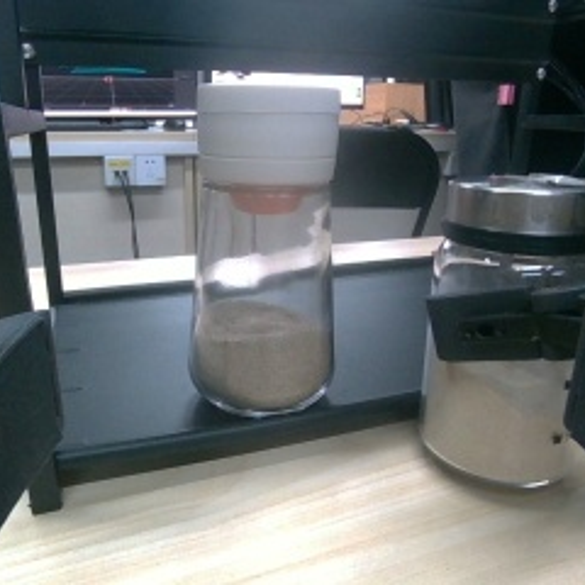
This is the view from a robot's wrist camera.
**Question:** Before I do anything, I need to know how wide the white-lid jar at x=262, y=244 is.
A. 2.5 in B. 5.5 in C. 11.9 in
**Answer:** A.

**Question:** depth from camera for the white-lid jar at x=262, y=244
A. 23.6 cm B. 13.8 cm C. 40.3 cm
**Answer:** A.

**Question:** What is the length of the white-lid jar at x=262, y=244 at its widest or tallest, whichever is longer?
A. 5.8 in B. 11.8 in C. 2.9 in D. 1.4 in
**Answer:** A.

